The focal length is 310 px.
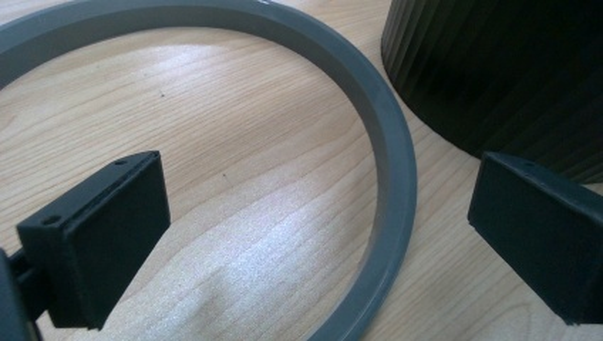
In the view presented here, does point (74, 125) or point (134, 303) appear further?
point (74, 125)

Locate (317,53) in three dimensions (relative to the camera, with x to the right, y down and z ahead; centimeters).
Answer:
(1.1, -7.9, 20.7)

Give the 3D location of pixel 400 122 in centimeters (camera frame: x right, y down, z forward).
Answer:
(5.3, -2.6, 16.5)

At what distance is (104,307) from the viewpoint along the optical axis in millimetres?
64

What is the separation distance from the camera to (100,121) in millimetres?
175

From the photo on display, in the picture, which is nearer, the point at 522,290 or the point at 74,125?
the point at 522,290

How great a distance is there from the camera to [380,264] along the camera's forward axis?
0.129 metres

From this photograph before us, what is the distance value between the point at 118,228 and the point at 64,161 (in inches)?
4.87

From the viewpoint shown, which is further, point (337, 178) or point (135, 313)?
point (337, 178)

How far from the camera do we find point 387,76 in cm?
21.5

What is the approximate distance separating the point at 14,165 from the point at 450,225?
225 millimetres

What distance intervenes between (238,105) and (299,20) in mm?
76

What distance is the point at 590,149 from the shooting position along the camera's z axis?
0.150m

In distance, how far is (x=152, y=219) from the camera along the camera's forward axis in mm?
83

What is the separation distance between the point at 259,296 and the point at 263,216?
0.122 ft

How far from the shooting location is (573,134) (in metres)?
0.144

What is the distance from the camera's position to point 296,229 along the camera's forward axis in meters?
0.151

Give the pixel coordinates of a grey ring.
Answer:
(387,142)
